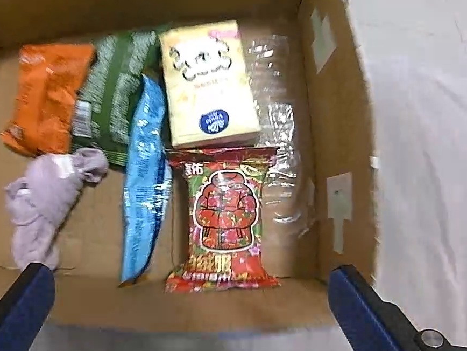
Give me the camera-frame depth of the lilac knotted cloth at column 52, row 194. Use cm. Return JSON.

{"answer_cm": 24.7}

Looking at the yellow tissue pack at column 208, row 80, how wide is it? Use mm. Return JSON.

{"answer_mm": 62}

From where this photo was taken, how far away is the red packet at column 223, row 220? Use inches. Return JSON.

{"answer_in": 9.6}

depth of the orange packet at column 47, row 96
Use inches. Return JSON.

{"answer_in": 10.1}

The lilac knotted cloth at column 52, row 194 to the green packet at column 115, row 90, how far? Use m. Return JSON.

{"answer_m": 0.095}

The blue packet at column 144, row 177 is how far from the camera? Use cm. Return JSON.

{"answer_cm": 24.8}

